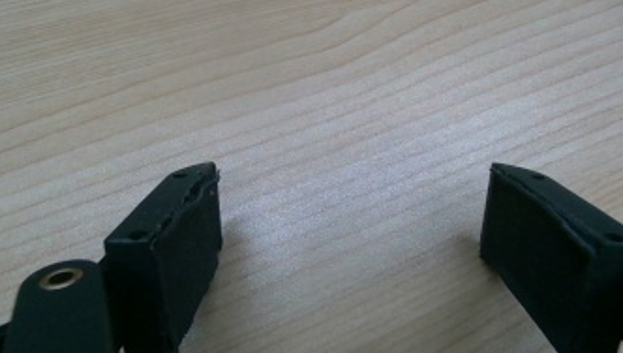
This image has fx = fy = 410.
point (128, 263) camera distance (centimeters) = 6.4
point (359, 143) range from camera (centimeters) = 12.1
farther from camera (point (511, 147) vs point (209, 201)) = point (511, 147)
